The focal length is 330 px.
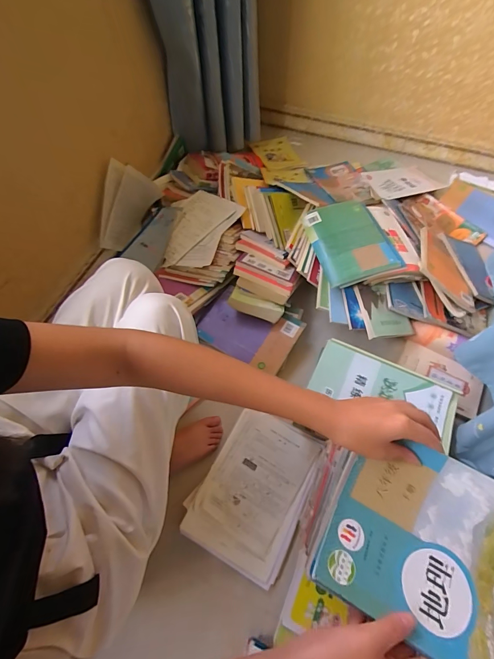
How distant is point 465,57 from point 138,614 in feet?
5.74

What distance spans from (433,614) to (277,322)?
0.64 meters

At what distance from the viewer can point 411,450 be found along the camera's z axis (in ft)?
1.20

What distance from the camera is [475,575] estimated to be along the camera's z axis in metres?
0.34

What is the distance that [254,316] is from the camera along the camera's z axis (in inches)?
35.18

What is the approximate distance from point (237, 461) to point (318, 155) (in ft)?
4.51

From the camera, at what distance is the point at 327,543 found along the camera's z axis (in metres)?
0.35

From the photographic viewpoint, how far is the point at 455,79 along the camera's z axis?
3.602 ft

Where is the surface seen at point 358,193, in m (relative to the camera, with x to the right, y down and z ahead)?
(0.396, -0.484, 1.165)

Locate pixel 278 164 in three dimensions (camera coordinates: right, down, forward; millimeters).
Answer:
(122, -650, 1286)

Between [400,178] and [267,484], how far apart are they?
45.15 inches

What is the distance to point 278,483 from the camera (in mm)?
740

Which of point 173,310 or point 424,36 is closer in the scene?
point 173,310

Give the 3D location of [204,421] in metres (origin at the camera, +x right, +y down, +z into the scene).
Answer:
(-0.106, 0.231, 0.817)

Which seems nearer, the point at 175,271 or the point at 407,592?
the point at 407,592

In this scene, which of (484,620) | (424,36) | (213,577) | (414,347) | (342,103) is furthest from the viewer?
(342,103)

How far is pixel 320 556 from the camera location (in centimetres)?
34.1

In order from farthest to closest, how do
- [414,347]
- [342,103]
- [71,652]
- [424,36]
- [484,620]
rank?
[342,103], [424,36], [414,347], [71,652], [484,620]

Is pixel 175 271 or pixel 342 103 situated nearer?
pixel 175 271

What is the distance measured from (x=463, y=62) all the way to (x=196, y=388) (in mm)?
1385

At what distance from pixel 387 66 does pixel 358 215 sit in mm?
669

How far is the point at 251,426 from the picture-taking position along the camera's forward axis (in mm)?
798

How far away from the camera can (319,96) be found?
1.35 m
